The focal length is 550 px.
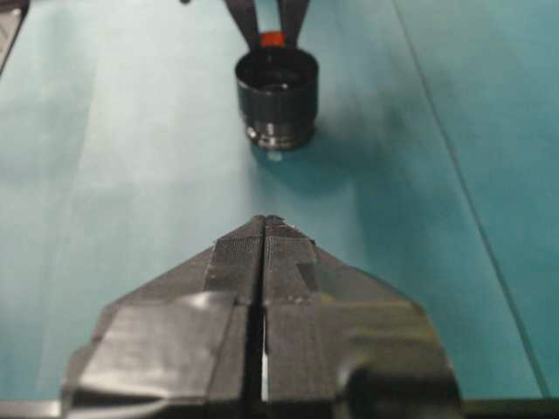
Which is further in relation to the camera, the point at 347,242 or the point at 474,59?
the point at 474,59

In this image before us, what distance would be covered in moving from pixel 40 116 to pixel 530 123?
48.0 cm

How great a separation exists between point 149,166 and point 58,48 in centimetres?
25.4

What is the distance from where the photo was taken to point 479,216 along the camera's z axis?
0.43m

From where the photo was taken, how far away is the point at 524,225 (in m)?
0.42

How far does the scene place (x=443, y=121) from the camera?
1.631 feet

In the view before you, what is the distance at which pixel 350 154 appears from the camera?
483 mm

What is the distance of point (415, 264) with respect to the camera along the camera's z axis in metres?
0.41

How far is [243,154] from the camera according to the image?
0.50 metres

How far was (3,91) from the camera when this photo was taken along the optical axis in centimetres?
59.6

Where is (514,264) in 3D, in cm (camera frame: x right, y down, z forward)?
(16.4, 2.2, 39.9)

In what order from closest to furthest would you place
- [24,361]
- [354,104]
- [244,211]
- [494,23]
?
1. [24,361]
2. [244,211]
3. [354,104]
4. [494,23]

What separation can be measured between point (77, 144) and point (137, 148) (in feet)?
0.21

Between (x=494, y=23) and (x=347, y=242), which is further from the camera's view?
(x=494, y=23)

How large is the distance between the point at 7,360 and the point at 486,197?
0.38m

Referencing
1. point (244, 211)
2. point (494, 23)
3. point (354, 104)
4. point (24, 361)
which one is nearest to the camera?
point (24, 361)

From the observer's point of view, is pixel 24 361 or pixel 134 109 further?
pixel 134 109

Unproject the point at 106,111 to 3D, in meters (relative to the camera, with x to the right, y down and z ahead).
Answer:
(-0.188, -0.127, 0.556)

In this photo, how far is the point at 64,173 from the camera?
0.51 meters

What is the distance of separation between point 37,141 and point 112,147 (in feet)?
0.27

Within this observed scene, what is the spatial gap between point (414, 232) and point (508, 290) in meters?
0.08

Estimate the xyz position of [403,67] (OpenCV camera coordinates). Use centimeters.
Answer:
(11.4, -17.0, 55.1)

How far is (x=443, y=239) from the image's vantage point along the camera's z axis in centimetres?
41.8
